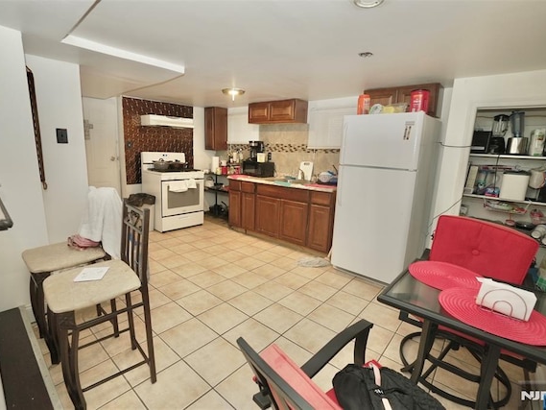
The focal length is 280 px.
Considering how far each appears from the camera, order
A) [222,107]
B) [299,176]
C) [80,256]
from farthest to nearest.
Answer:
[222,107], [299,176], [80,256]

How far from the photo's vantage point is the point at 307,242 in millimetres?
3702

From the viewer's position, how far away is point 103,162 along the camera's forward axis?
429 cm

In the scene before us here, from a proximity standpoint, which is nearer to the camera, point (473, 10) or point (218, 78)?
point (473, 10)

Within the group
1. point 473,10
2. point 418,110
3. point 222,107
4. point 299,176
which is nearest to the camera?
point 473,10

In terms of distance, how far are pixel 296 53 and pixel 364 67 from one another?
68 cm

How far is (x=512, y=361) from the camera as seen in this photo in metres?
1.41

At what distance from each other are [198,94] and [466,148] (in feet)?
11.2

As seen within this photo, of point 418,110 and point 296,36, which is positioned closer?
point 296,36

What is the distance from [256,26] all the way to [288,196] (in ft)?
7.65

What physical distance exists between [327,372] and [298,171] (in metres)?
3.10

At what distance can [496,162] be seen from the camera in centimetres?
293

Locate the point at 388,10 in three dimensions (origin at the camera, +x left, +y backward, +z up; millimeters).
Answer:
(-613, -1477, 1039)

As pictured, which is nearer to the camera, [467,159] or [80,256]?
[80,256]

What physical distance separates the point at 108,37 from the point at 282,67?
1392 mm

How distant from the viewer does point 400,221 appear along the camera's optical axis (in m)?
2.69

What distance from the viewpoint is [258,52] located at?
7.19ft

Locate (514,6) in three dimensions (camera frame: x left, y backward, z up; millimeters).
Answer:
(-1221, -1401, 1004)

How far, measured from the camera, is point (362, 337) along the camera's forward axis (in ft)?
4.03

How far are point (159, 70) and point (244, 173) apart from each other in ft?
7.54

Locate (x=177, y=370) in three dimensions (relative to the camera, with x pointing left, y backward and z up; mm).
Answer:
(607, -1751, -1043)

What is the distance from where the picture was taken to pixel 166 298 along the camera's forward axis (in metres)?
2.55

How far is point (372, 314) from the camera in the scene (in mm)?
2430
